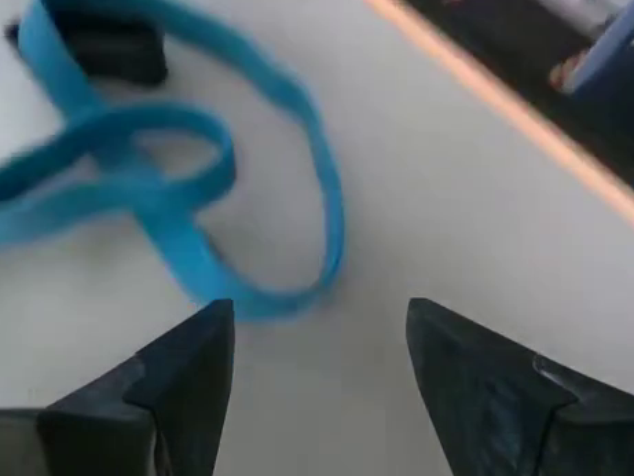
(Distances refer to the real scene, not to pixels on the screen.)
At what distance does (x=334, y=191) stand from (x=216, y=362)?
7.1 cm

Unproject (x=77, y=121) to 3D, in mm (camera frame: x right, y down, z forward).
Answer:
(-76, -37, 134)

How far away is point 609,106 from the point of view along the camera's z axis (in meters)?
0.171

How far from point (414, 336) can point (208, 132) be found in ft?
0.305

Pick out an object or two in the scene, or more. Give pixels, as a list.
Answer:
- black band (112, 54)

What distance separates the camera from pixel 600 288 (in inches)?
5.36

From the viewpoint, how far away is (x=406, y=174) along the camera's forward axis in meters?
0.149

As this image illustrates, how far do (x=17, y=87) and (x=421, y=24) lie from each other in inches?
6.15

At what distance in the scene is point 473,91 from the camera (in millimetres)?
169

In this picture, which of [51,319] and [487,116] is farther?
[487,116]

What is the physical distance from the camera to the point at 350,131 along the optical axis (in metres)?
0.155

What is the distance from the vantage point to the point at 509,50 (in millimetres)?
180

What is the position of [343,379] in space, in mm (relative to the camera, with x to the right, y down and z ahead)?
(7, 37, 117)

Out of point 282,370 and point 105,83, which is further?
point 105,83

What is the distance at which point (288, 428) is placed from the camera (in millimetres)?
110

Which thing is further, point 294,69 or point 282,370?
point 294,69

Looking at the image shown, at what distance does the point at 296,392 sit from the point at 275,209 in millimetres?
55

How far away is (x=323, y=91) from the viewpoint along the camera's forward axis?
0.534 ft
